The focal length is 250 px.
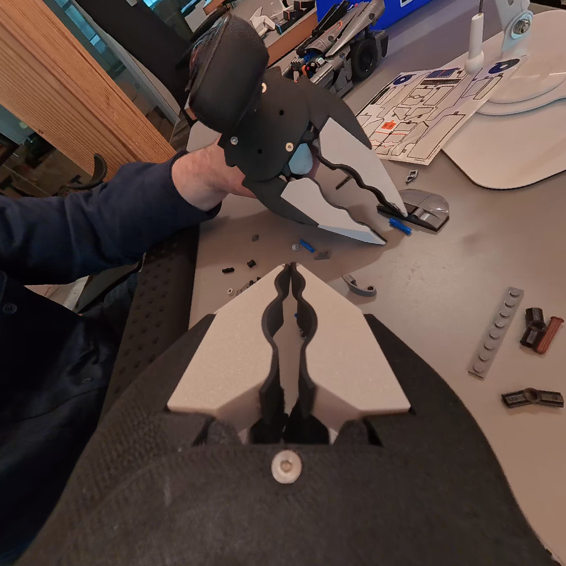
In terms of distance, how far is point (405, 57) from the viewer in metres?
0.380

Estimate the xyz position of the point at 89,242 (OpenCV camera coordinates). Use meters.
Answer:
(-0.277, -0.058, 0.376)

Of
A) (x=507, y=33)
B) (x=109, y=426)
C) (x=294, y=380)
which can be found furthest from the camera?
(x=507, y=33)

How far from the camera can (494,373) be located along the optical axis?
0.487 ft

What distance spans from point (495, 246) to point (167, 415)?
0.231 meters

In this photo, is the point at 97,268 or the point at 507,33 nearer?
the point at 507,33

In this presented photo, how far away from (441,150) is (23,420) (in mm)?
538

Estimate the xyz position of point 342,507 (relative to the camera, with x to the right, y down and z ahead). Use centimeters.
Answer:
(1.0, 3.9, 4.3)

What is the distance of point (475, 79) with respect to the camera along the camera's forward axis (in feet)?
0.889

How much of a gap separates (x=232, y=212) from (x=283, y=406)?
0.296 metres

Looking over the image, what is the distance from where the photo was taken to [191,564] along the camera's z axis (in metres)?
0.038

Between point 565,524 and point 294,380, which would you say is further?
point 294,380

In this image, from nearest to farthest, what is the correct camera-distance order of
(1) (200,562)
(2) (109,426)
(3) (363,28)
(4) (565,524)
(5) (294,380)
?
(1) (200,562)
(2) (109,426)
(4) (565,524)
(5) (294,380)
(3) (363,28)

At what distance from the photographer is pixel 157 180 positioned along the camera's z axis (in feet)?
1.102

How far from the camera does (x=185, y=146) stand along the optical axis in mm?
3267

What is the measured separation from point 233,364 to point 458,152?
289 mm

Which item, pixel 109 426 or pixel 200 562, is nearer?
pixel 200 562

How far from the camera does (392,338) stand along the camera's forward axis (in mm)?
83

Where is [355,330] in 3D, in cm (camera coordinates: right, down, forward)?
(2.5, 1.7, 8.7)

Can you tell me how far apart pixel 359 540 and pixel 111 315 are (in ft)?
1.932

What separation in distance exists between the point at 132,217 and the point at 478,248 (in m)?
0.396

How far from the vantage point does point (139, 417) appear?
6.1 cm

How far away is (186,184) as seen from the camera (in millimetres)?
327
